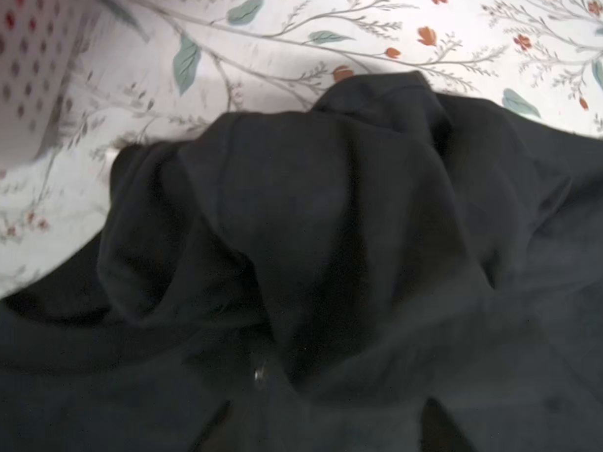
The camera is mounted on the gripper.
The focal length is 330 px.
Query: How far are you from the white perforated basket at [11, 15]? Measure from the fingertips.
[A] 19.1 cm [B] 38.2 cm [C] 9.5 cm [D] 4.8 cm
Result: [A] 19.1 cm
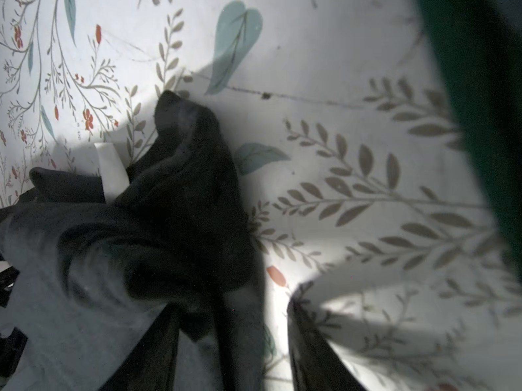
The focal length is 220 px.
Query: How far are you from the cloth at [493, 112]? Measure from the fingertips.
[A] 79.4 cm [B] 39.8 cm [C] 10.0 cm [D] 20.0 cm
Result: [C] 10.0 cm
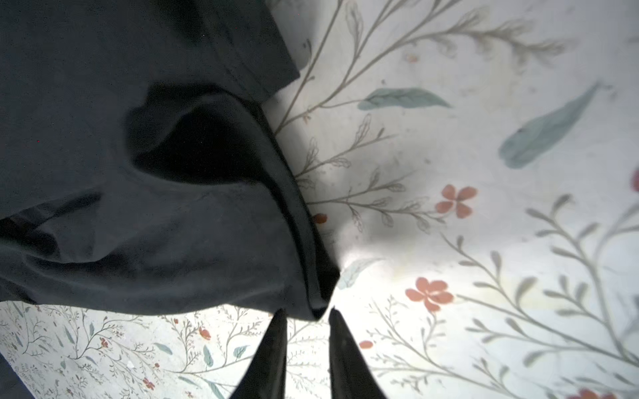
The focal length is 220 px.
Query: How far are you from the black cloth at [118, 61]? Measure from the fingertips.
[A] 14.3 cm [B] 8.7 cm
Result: [A] 14.3 cm
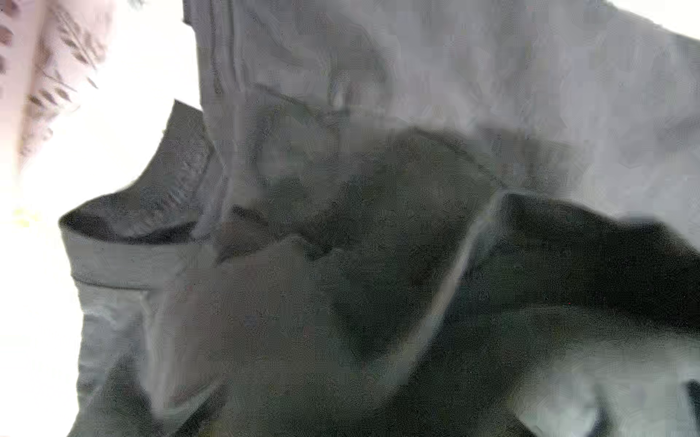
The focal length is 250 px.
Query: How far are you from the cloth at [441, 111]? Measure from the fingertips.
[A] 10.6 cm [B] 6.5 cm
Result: [A] 10.6 cm
